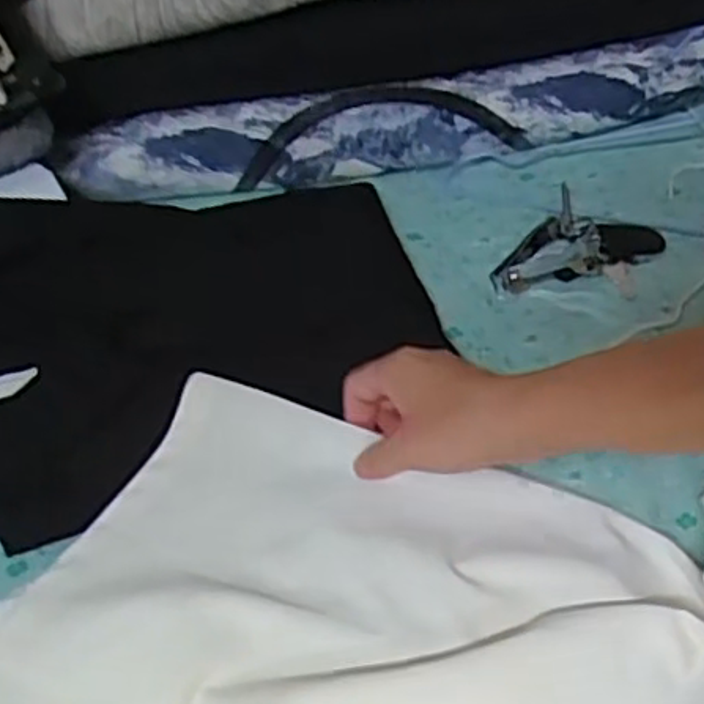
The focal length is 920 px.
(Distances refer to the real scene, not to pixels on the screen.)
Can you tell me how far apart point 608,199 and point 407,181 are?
166 mm

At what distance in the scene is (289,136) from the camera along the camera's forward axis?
76.6 cm

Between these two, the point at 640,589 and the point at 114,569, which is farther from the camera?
the point at 114,569

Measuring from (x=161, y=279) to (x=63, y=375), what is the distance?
9.2cm

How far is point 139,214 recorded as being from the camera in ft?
2.31

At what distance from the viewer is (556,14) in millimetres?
758

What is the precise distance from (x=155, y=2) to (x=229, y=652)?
476 millimetres

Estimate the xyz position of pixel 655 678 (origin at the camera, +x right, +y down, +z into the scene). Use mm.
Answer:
(152, 164, 435)

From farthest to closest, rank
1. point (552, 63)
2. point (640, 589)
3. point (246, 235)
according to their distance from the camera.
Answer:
point (552, 63)
point (246, 235)
point (640, 589)

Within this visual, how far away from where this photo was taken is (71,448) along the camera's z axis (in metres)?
0.58

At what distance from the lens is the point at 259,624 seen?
1.567 feet

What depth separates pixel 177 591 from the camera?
493 mm

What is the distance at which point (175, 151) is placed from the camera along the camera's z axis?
0.77 m

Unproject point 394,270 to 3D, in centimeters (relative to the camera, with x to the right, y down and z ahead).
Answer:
(3.2, -5.8, 66.7)

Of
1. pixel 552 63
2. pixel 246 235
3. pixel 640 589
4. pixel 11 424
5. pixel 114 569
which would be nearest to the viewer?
pixel 640 589

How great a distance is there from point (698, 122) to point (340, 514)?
48.1cm

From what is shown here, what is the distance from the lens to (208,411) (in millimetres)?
575

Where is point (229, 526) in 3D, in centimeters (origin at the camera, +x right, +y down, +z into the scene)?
(-6.7, 9.9, 52.5)

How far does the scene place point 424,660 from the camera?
457mm

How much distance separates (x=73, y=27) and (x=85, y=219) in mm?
148

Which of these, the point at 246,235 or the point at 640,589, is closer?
the point at 640,589

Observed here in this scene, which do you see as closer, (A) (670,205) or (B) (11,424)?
(B) (11,424)

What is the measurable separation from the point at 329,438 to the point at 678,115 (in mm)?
444
